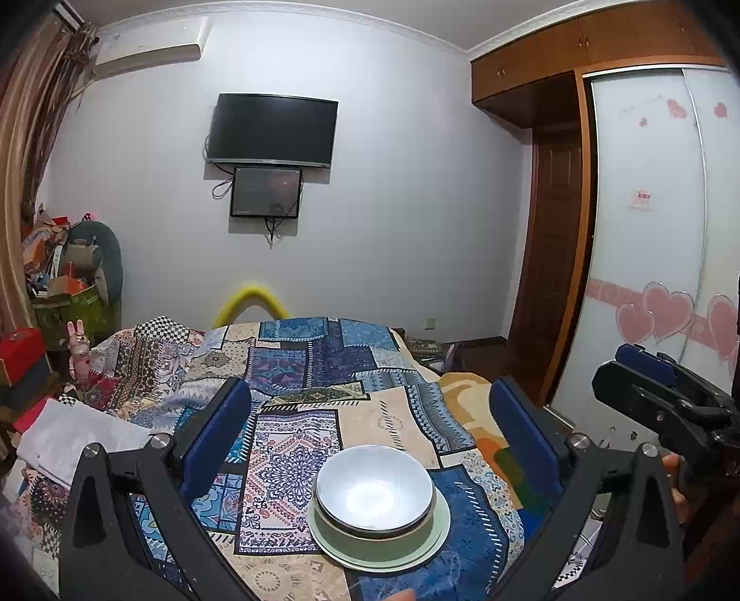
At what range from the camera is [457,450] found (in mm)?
475

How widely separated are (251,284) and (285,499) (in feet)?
4.842

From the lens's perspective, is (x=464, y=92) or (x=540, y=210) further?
(x=540, y=210)

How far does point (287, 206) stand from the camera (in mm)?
1527

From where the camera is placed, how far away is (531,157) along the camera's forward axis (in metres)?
2.031

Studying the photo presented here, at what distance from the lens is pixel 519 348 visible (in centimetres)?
229.8

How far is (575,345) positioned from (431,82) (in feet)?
6.544

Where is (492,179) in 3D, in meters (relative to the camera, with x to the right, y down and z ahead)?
(0.991, -0.981, 2.046)

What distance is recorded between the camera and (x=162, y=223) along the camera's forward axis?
1.343 m

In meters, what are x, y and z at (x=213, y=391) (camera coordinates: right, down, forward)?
(-0.418, 0.243, 0.663)

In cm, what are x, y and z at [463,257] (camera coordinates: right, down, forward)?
(72.1, -33.0, 213.9)

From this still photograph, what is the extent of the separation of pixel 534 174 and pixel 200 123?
2544 millimetres

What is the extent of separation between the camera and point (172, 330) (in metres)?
0.936

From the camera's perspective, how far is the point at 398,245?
1.921 meters

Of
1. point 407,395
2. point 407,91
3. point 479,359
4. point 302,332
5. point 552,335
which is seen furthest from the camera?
point 479,359

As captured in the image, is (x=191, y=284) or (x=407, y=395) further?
(x=191, y=284)

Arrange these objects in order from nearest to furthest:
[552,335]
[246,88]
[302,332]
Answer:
[302,332] → [246,88] → [552,335]

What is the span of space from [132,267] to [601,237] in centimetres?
260.3

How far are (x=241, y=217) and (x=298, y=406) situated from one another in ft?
4.136

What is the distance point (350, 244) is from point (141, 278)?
1367 millimetres

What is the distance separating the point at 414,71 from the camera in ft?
5.203

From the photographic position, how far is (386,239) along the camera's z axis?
187.5 centimetres

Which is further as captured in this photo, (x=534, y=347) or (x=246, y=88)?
(x=534, y=347)
